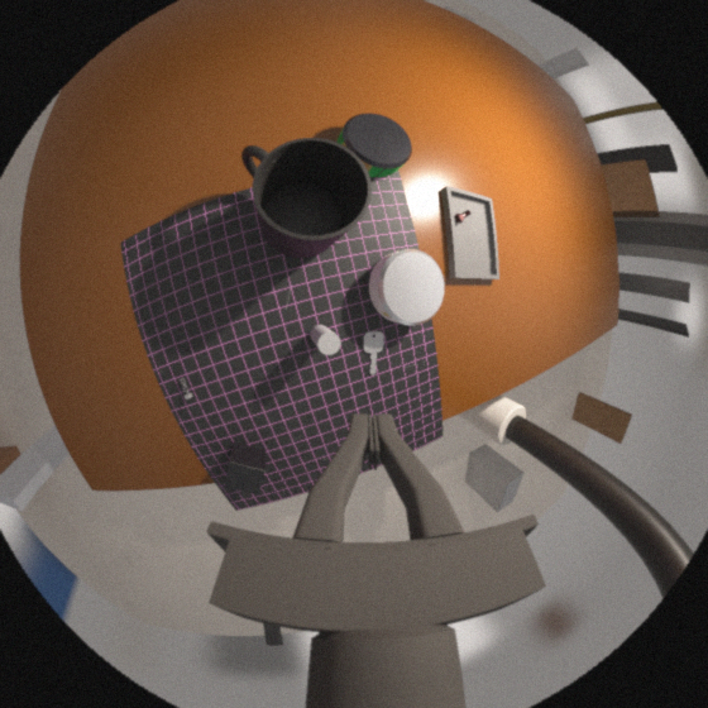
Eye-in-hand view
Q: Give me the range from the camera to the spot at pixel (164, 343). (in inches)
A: 8.5
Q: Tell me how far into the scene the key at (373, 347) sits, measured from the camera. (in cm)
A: 28.8
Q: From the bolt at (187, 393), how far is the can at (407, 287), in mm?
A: 271
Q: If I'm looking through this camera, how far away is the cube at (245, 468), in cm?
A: 23.5
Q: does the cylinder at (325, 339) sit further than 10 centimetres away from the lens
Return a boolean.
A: true
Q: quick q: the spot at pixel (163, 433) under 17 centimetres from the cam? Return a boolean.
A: false
